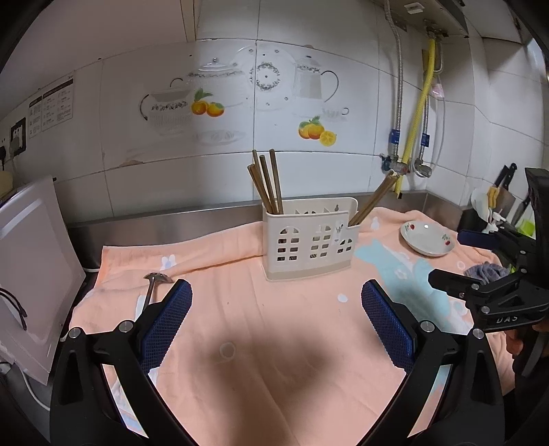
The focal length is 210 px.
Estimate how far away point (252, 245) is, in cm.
44.7
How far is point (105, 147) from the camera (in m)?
0.304
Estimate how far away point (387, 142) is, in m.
0.514
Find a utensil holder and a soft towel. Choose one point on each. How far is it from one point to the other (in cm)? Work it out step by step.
Utensil holder: pixel (311, 240), depth ≈ 37.2 cm
Soft towel: pixel (266, 363), depth ≈ 24.2 cm
Offset in the image plane ≈ 17.6 cm
Depth offset = 37.2 − 24.2 = 13.0 cm
Distance = √(offset in the image plane² + depth offset²) = √(17.6² + 13.0²) = 21.9 cm
